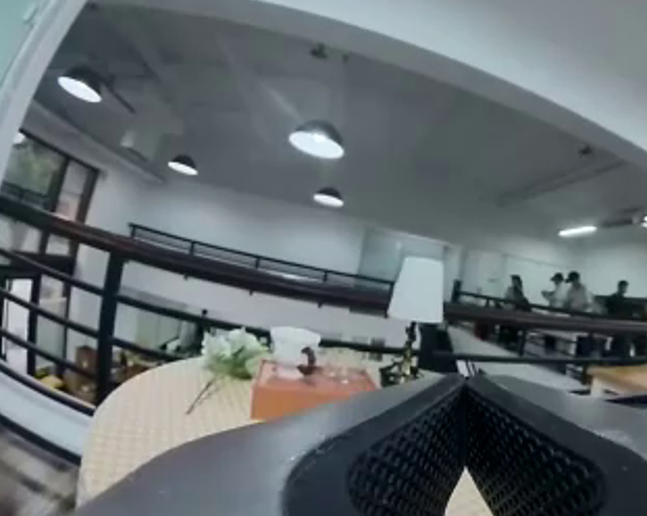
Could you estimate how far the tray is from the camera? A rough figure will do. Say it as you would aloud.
Two feet.

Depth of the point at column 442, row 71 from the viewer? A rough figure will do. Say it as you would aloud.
Four feet.

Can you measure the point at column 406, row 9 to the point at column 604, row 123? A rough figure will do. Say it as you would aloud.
Four feet.

